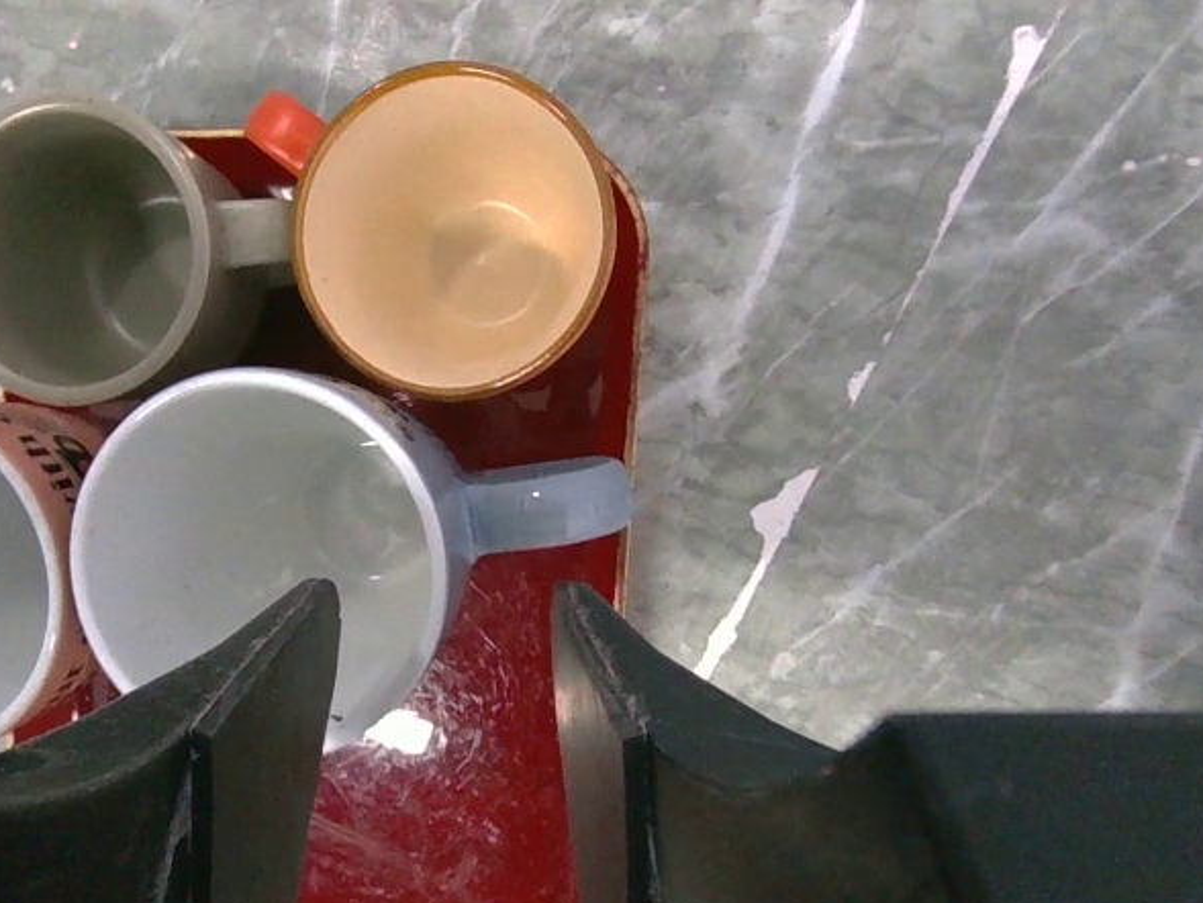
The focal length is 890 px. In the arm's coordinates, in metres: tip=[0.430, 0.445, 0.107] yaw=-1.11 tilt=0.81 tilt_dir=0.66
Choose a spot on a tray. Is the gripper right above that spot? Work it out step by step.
Tray: pixel (434, 889)
Spot straight below the gripper: (443, 597)
Error right in the picture ≈ -0.026 m
Error up in the picture ≈ -0.102 m
Picture right, in the arm's axes = (cos(yaw), sin(yaw)) = (cos(-1.11), sin(-1.11)) = (0.445, -0.896)
Picture up, in the arm's axes = (-sin(yaw), cos(yaw)) = (0.896, 0.445)
Move = error right × picture right + error up × picture up = -0.026 × (0.445, -0.896) + (-0.102) × (0.896, 0.445) = (-0.103, -0.022) m
Target = tip + move = (0.430, 0.445) + (-0.103, -0.022) = (0.327, 0.423) m
Length of the move = √((-0.103)² + (-0.022)²) = 0.105 m
Lined up (within 0.02 m)? 0.105 ≥ 0.02, so no
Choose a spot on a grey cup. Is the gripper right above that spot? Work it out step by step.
Grey cup: pixel (103, 254)
Spot straight below the gripper: (443, 597)
Error right in the picture ≈ -0.109 m
Error up in the picture ≈ 0.073 m
Picture right, in the arm's axes = (cos(yaw), sin(yaw)) = (cos(-1.11), sin(-1.11)) = (0.445, -0.896)
Picture up, in the arm's axes = (-sin(yaw), cos(yaw)) = (0.896, 0.445)
Move = error right × picture right + error up × picture up = -0.109 × (0.445, -0.896) + 0.073 × (0.896, 0.445) = (0.017, 0.130) m
Target = tip + move = (0.430, 0.445) + (0.017, 0.130) = (0.447, 0.575) m
Length of the move = √(0.017² + 0.130²) = 0.131 m
Lined up (within 0.02 m)? 0.131 ≥ 0.02, so no
